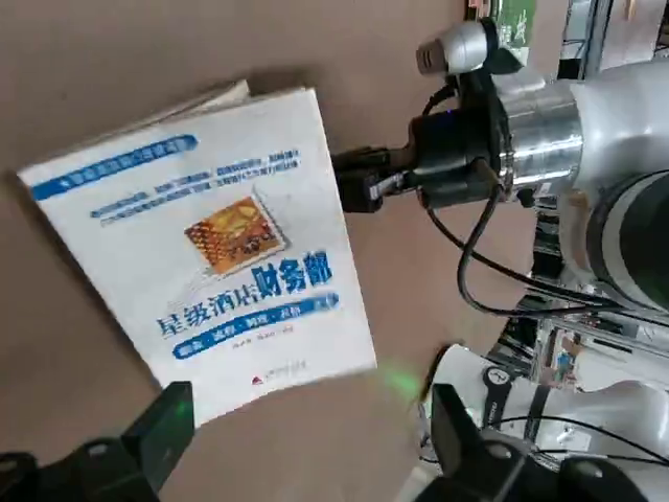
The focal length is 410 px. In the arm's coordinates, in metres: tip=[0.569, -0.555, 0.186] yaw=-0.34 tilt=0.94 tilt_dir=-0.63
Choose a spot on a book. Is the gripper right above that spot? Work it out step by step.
Book: at (199, 217)
Where the gripper would land: (119, 283)
Offset right in the image ~ 0.043 m
Offset up in the image ~ 0.037 m
Image right, in the arm's axes = (cos(yaw), sin(yaw)) = (cos(-0.34), sin(-0.34)) = (0.943, -0.333)
Image up, in the arm's axes = (-sin(yaw), cos(yaw)) = (0.333, 0.943)
Move = offset right * image right + offset up * image up = 0.043 * (0.943, -0.333) + 0.037 * (0.333, 0.943) = (0.053, 0.021) m
Goal = tip + move = (0.569, -0.555) + (0.053, 0.021) = (0.622, -0.534) m
Length of the move = sqrt(0.053**2 + 0.021**2) = 0.057 m
Lined up (within 0.02 m)? 0.057 >= 0.02, so no
